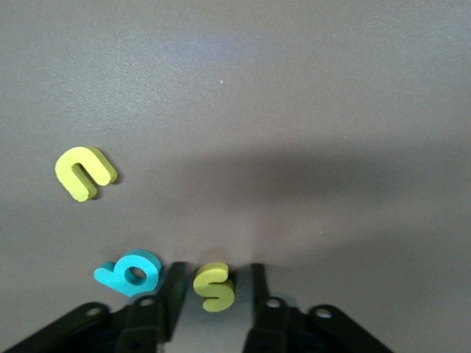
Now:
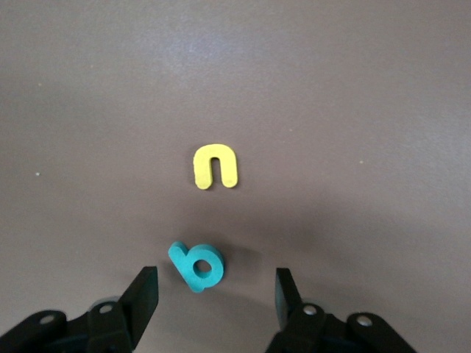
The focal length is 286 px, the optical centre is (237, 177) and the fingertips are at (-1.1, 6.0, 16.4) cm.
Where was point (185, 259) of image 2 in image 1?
[114, 275]
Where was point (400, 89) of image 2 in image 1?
out of view
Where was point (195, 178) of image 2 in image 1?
[71, 194]
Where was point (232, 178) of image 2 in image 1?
[104, 175]
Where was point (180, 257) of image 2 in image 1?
[108, 276]
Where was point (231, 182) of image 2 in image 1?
[105, 178]
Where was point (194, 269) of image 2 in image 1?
[130, 280]
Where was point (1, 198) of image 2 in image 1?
out of view
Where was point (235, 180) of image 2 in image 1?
[109, 175]
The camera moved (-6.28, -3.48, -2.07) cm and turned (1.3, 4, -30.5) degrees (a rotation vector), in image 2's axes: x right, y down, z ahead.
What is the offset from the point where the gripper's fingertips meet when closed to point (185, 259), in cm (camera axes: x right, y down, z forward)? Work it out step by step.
Same point in image 1: (114, 275)
Lens distortion: small
Corrected for the turn = (114, 275) rotated by (-1.3, -4, 30.5) degrees = (53, 201)
Parallax in x = 53 - 185 = -132 px
Pixels from centre = 53 - 237 = -184 px
Depth = (focal length · move right - pixels from centre · move ahead) / parallax = (286 · (-6.28) - (-184) · (-2.07)) / (-132) = (-1796.08 - 380.88) / (-132) = -2176.96 / (-132) = 16.5 cm
Right of the camera = (x - centre x) · depth / focal length = (185 - 237) · 16.5 / 286 = -3.0 cm
Down from the camera = (y - centre y) · depth / focal length = (259 - 177) · 16.5 / 286 = 4.7 cm
From the fingertips = (right, down, depth) - fingertips = (-3.0, 4.7, 16.5) - (-1.1, 6.0, 16.4) = (-1.9, -1.3, 0.1) cm
Would the fingertips close on that exact spot? maybe
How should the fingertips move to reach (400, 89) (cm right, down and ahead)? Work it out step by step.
Same point in image 1: out of view, so can't triangulate
Estimated depth ≈ 15.5 cm
Right of the camera ≈ 9.0 cm
Down from the camera ≈ -4.9 cm
From the fingertips = (right, down, depth) - fingertips = (9.0, -4.9, 15.5) - (-1.1, 6.0, 16.4) = (10.1, -10.9, -0.9) cm
Would the fingertips close on that exact spot? no
